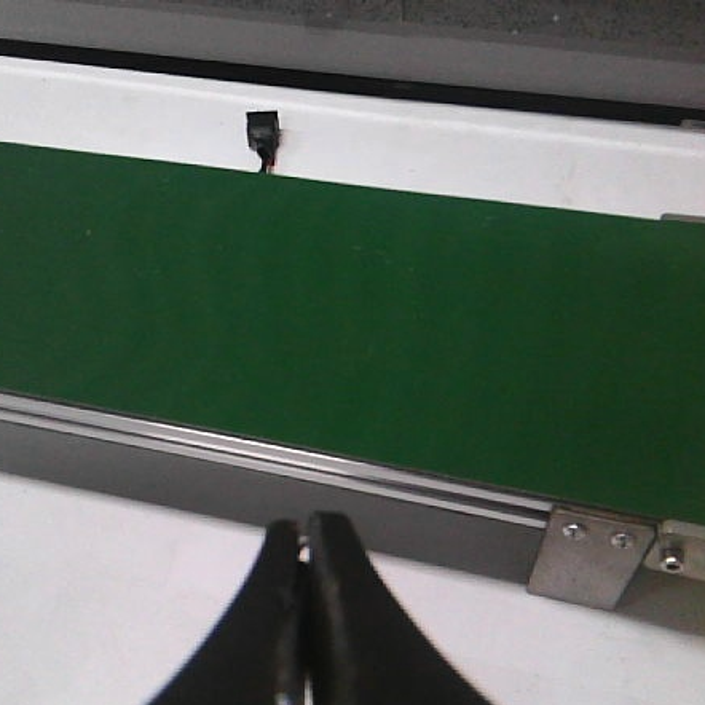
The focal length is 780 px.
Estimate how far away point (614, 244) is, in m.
0.337
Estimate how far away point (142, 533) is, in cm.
34.9
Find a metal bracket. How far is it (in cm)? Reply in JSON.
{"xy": [590, 554], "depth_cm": 27.9}
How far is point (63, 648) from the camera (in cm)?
32.0
